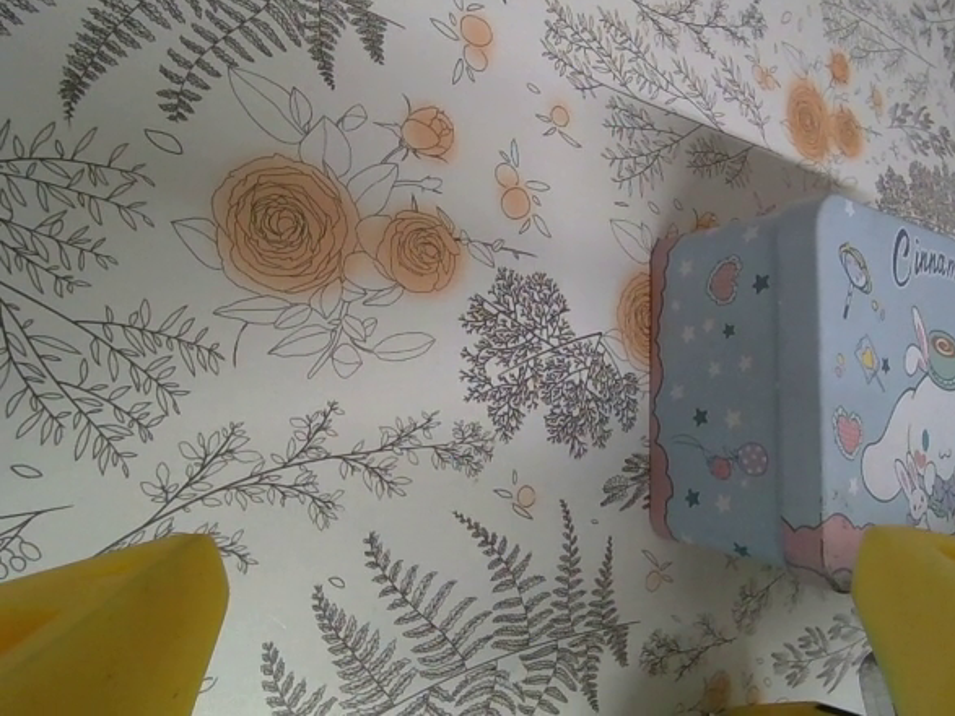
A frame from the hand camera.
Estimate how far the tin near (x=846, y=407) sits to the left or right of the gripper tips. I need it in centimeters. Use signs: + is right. +10.1
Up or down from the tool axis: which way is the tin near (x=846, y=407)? down
